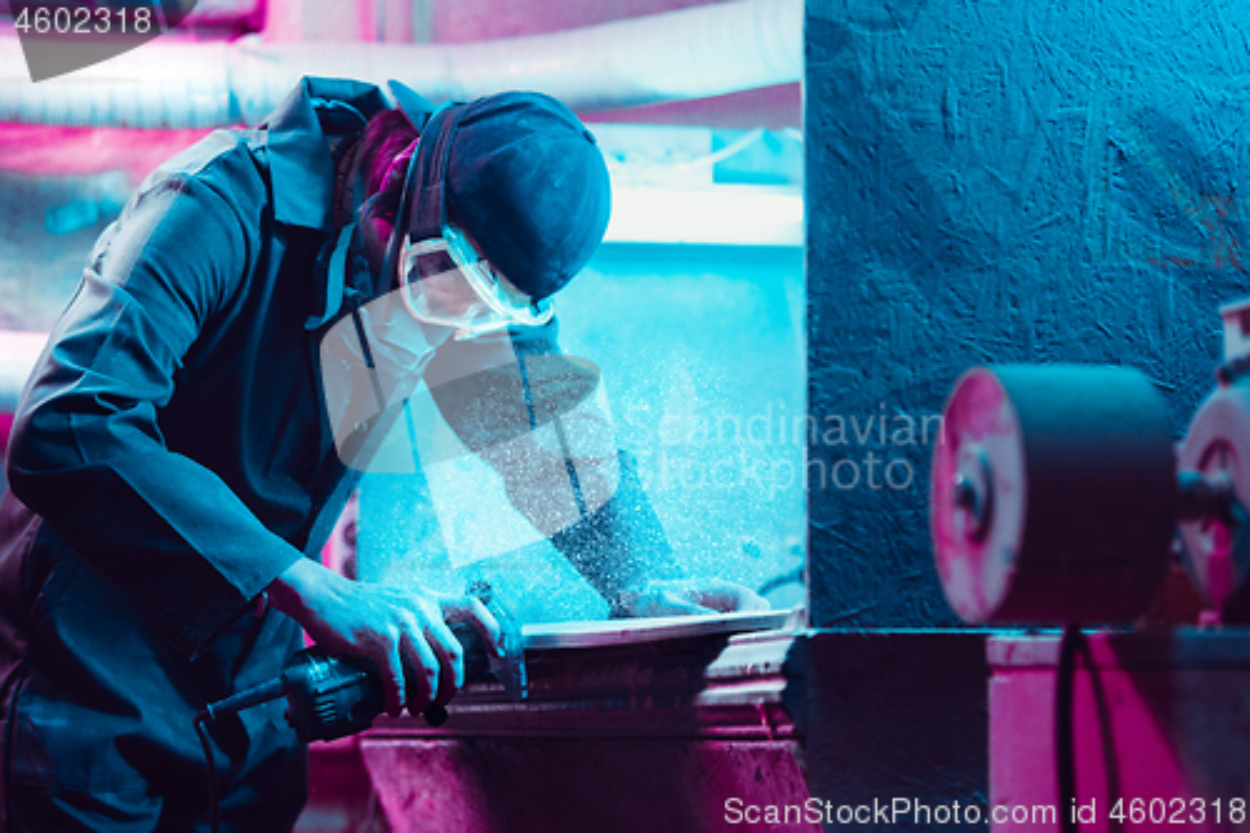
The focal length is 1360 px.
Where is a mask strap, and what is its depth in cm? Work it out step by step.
Pixel: (411, 178)
Edges: (386, 278), (453, 103)
Span in pixels = sqrt((453 - 386)^2 + (278 - 103)^2) = 187 px
Physical span ≈ 15.9 cm
Depth = focal length * physical span / span in pixels = 1360 * 15.9 / 187 = 115.6 cm
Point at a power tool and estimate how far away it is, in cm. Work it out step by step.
Pixel: (361, 689)
Edges: (201, 736), (521, 641)
Span in pixels = sqrt((521 - 201)^2 + (736 - 641)^2) = 334 px
Physical span ≈ 25.4 cm
Depth = focal length * physical span / span in pixels = 1360 * 25.4 / 334 = 103.4 cm
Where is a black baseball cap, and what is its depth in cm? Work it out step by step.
Pixel: (513, 186)
Edges: (393, 91), (598, 243)
Span in pixels = sqrt((598 - 393)^2 + (243 - 91)^2) = 255 px
Physical span ≈ 21.7 cm
Depth = focal length * physical span / span in pixels = 1360 * 21.7 / 255 = 115.7 cm
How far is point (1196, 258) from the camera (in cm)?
98.9
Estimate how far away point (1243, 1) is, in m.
1.009
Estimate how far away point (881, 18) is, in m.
0.985
